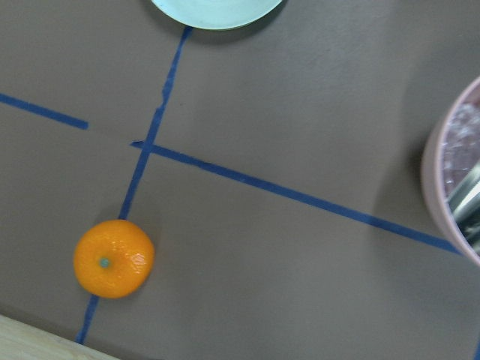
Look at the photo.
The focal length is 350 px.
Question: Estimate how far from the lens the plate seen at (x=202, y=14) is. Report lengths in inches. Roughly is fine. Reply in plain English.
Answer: The plate seen at (x=202, y=14) sits 15 in from the camera.

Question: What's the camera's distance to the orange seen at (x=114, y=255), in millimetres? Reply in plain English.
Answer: The camera sees the orange seen at (x=114, y=255) at a depth of 346 mm.

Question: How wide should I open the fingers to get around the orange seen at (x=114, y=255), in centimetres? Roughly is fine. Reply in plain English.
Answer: Measured across, the orange seen at (x=114, y=255) comes to 8 cm.

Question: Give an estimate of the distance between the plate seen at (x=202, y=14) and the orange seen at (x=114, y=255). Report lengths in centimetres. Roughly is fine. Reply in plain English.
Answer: From the plate seen at (x=202, y=14) to the orange seen at (x=114, y=255) it is 28 cm.

